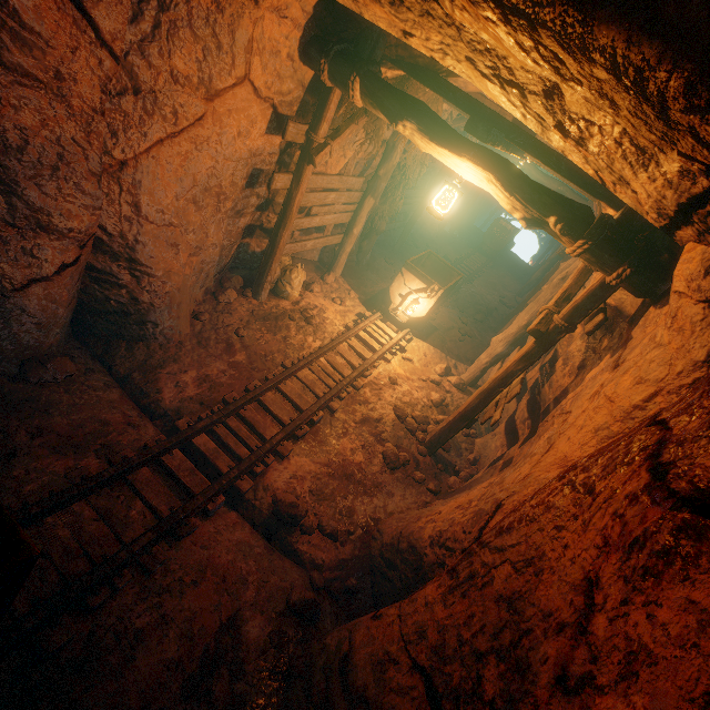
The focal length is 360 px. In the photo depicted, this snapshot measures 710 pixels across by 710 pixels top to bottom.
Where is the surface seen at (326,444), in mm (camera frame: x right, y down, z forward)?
(-419, 1324, 5262)

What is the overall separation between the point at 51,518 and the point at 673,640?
3.90 metres

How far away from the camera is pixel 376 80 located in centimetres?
402

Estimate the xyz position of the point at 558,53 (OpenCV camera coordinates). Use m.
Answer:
(0.90, -1.33, 1.57)

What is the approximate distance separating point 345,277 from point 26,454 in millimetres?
7056

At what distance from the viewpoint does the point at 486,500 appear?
3605 millimetres

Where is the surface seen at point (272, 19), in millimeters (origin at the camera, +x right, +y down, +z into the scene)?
(-879, -3571, 3777)

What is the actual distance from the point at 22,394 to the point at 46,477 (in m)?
1.01

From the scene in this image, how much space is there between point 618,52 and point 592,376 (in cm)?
335

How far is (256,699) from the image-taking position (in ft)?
8.86

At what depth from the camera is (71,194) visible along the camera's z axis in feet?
11.2

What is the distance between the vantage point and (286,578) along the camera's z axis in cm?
363

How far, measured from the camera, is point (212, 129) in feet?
13.5

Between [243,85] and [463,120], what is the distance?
570cm

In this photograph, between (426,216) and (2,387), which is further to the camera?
(426,216)

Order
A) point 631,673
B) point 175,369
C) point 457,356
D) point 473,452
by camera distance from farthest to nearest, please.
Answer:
point 457,356 → point 473,452 → point 175,369 → point 631,673

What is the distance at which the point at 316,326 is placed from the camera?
6879 mm

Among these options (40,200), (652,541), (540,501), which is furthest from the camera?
(40,200)

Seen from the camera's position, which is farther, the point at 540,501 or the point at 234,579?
the point at 234,579

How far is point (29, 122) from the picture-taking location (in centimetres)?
292

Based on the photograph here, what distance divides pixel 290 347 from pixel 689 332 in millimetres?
5093

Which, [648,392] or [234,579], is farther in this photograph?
[234,579]

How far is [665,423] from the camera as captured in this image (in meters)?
2.03
